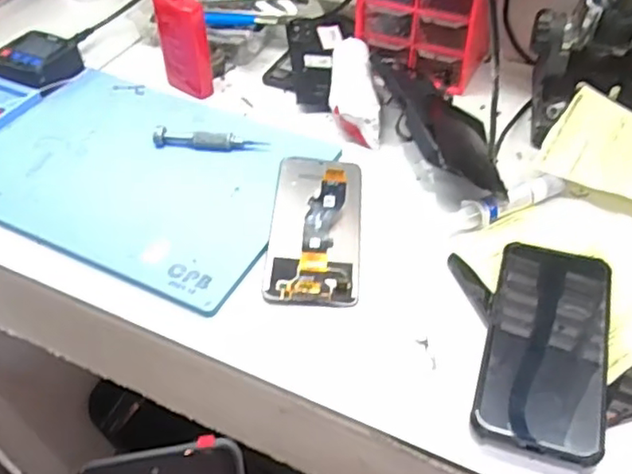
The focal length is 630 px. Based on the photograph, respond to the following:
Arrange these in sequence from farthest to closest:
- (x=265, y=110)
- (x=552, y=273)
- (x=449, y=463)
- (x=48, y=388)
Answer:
(x=48, y=388)
(x=265, y=110)
(x=552, y=273)
(x=449, y=463)

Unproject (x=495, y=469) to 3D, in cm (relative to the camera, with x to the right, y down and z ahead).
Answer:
(10.9, 14.1, 38.5)

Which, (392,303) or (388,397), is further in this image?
(392,303)

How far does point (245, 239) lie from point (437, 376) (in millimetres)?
186

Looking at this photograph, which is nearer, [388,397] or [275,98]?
[388,397]

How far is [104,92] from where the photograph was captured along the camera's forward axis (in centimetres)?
66.6

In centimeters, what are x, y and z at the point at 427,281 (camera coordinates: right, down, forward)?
(8.5, 3.4, 48.1)

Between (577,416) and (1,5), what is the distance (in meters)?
0.85

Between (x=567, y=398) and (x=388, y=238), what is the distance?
18.5 cm

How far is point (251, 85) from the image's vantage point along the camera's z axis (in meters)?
0.69

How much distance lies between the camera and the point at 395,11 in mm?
663

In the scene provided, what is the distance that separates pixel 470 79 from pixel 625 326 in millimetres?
353

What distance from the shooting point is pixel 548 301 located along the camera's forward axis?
43.7 cm

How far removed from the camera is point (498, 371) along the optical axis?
1.356 ft

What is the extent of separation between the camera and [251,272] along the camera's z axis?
0.49m

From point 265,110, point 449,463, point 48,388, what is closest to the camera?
point 449,463

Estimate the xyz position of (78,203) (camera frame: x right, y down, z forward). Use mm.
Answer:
(-207, -29, 552)

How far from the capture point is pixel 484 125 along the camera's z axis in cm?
64.2

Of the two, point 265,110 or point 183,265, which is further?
point 265,110

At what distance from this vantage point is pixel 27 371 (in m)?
0.88

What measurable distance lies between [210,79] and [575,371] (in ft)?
1.50

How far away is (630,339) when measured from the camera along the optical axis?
43.5cm

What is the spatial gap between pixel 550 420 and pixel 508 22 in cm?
47.5
